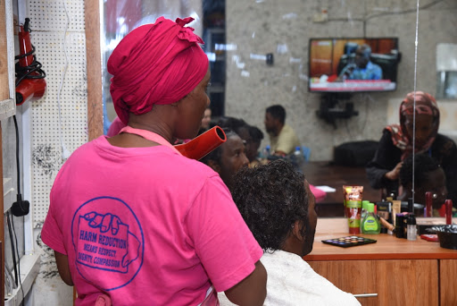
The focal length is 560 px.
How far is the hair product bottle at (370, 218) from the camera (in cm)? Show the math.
Edges: (370, 202), (370, 234)
Physical size ≈ 15.0 cm
Size in pixels = 234 − 202 = 32 px
Distance = focal length × physical size ÷ size in pixels = 560 × 15.0 ÷ 32 = 262.5 cm
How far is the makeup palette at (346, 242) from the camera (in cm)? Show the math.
Edges: (321, 241), (376, 241)
Physical size ≈ 24.4 cm
Size in pixels = 376 − 321 = 55 px
Distance = focal length × physical size ÷ size in pixels = 560 × 24.4 ÷ 55 = 248.4 cm
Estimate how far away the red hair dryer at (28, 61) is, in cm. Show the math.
Edges: (29, 18), (29, 99)
Physical size ≈ 34.0 cm
Size in pixels = 99 − 18 = 81 px
Distance = focal length × physical size ÷ size in pixels = 560 × 34.0 ÷ 81 = 235.1 cm
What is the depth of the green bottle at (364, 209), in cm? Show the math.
Edges: (363, 200), (361, 219)
Physical size ≈ 9.3 cm
Size in pixels = √((363 − 361)² + (219 − 200)²) = 19 px
Distance = focal length × physical size ÷ size in pixels = 560 × 9.3 ÷ 19 = 274.1 cm
